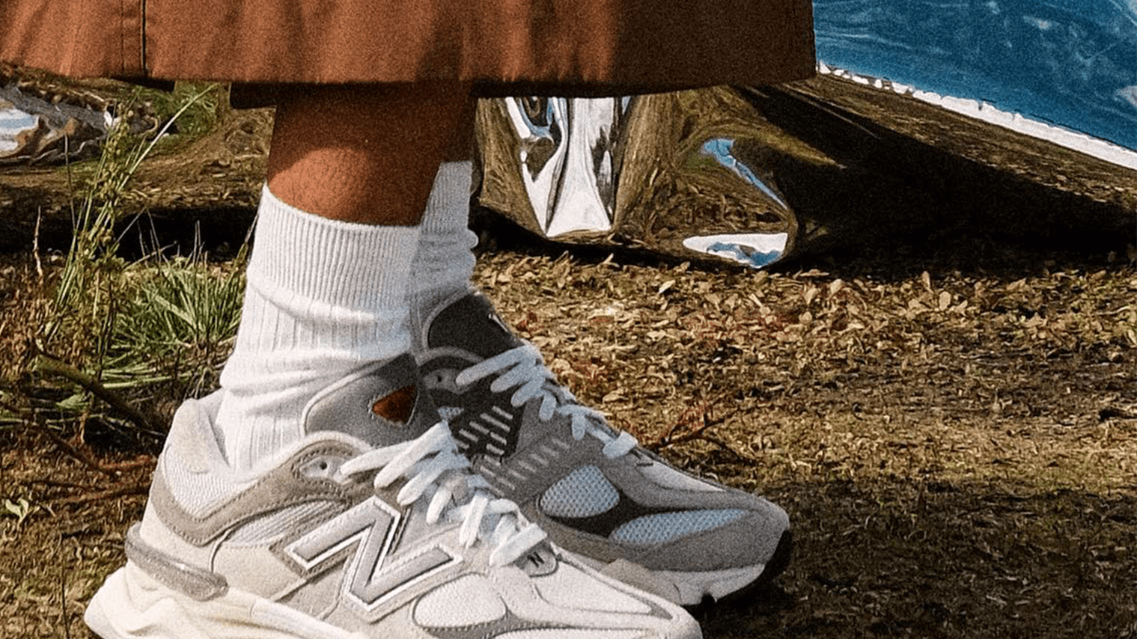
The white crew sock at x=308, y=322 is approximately 0.07 meters in width.
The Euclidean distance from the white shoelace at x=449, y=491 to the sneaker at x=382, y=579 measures 0.05 meters.
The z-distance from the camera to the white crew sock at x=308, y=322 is 1.20 meters.
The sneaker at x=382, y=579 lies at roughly 1.22 meters from the camera.
